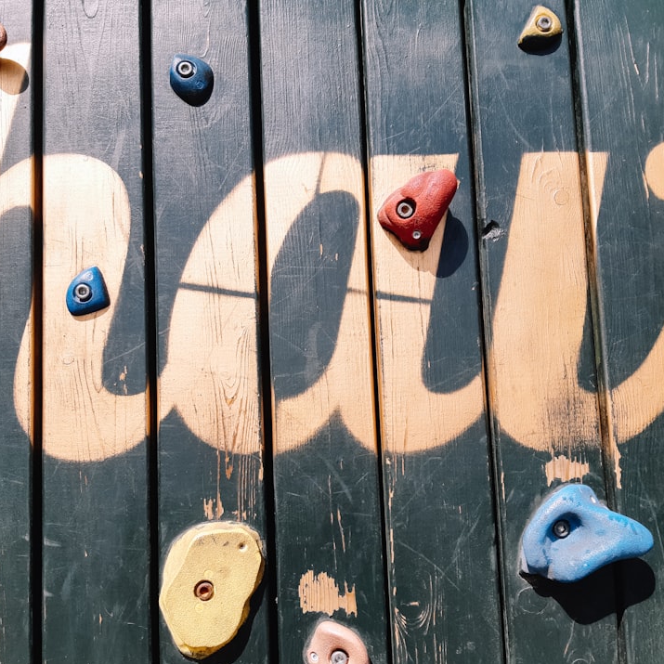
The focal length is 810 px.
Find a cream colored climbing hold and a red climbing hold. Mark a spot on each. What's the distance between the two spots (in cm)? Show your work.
Cream colored climbing hold: pixel (210, 585), depth ≈ 84.1 cm
Red climbing hold: pixel (419, 207), depth ≈ 86.9 cm
Gap in the image plane ≈ 45.2 cm
Depth gap = 86.9 − 84.1 = 2.8 cm
Total distance = √(gap in the image plane² + depth gap²) = √(45.2² + 2.8²) = 45.3 cm
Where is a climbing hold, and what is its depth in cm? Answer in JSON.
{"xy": [579, 536], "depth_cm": 84.6}
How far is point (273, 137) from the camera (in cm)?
90.2
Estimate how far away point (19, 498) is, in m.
0.855
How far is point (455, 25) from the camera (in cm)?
92.1
